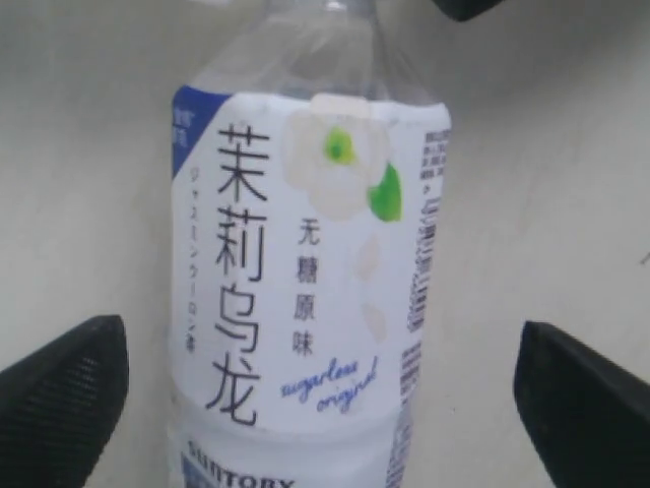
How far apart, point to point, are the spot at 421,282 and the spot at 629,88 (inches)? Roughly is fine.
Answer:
4 inches
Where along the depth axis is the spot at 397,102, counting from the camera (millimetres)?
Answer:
97 millimetres
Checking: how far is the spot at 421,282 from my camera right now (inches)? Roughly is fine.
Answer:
4 inches
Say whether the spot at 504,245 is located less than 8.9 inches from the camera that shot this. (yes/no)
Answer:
yes
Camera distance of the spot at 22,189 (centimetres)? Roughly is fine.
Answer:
16 centimetres
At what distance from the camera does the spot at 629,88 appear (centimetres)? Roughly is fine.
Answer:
15 centimetres
